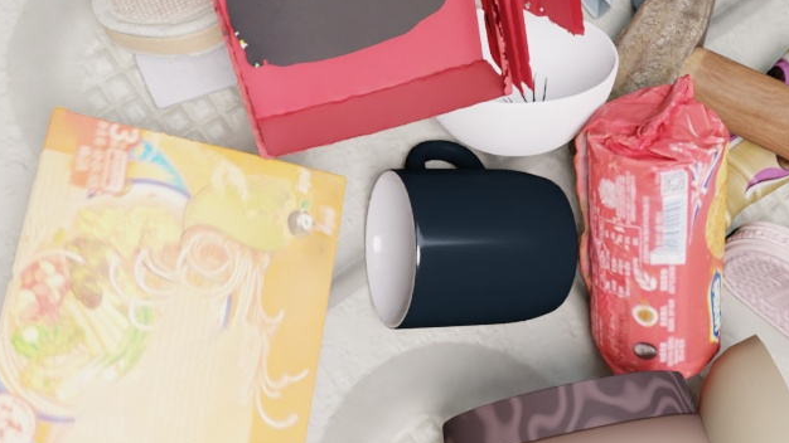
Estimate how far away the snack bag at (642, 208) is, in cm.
64.2
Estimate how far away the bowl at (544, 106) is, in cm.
66.0
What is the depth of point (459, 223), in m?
0.595
